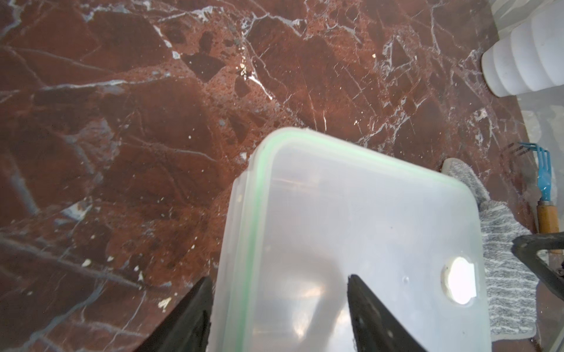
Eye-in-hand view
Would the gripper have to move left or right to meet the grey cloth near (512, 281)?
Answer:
Right
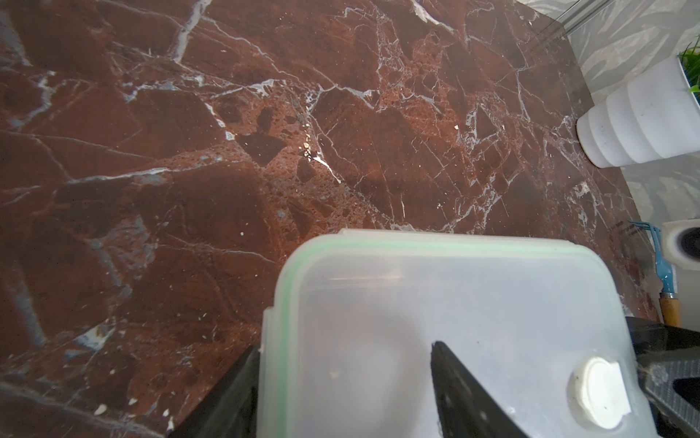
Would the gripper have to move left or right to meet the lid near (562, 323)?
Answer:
Right
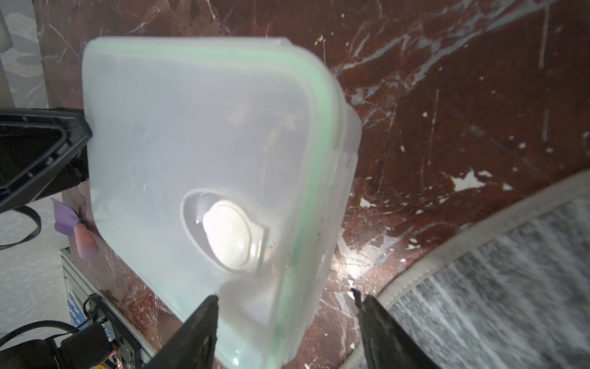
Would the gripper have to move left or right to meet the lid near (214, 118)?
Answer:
Left
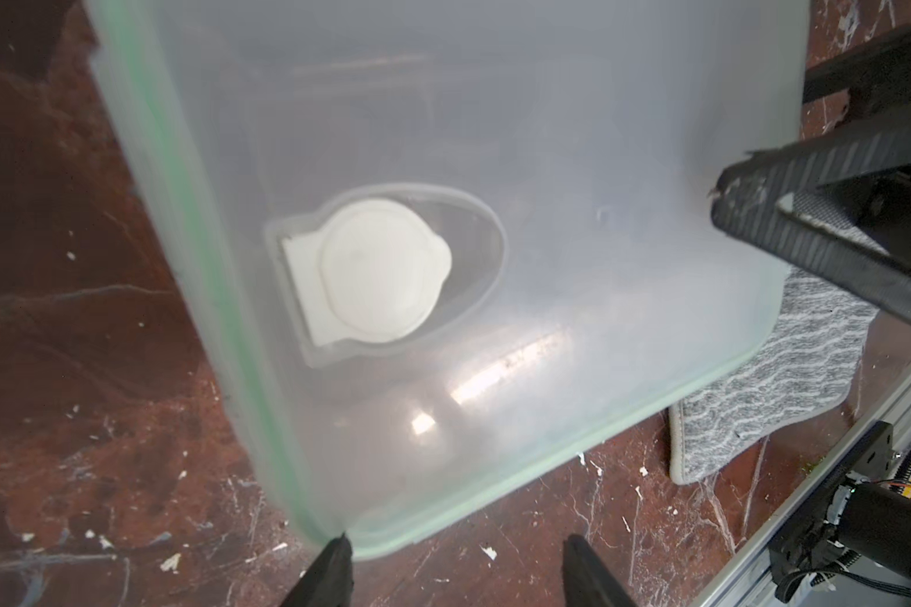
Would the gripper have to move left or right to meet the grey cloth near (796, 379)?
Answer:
Right
